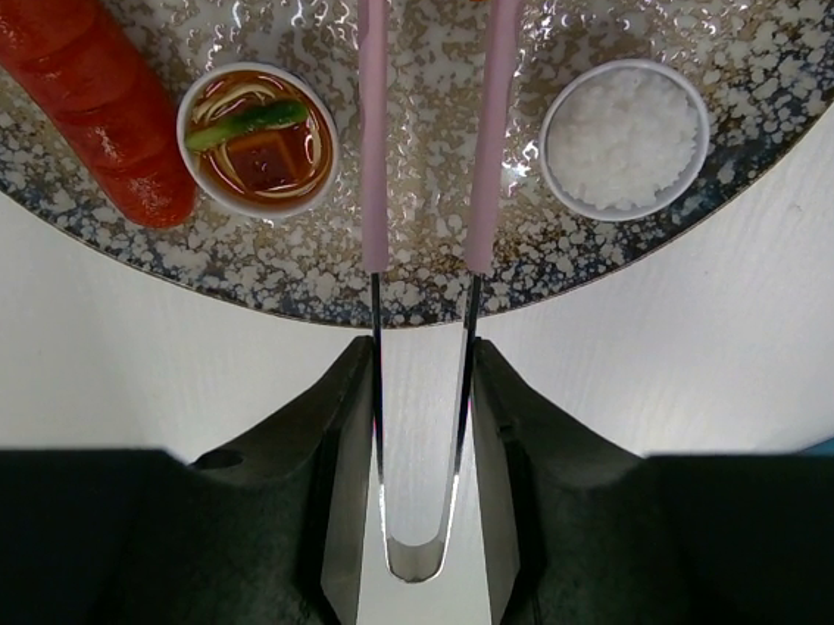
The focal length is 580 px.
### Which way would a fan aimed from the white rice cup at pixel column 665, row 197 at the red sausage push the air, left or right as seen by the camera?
left

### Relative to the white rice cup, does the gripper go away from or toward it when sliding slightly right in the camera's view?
toward

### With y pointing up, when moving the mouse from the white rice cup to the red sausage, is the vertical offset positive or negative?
positive

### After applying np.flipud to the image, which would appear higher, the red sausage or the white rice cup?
the white rice cup

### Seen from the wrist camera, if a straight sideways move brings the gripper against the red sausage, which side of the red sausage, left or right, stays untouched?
left

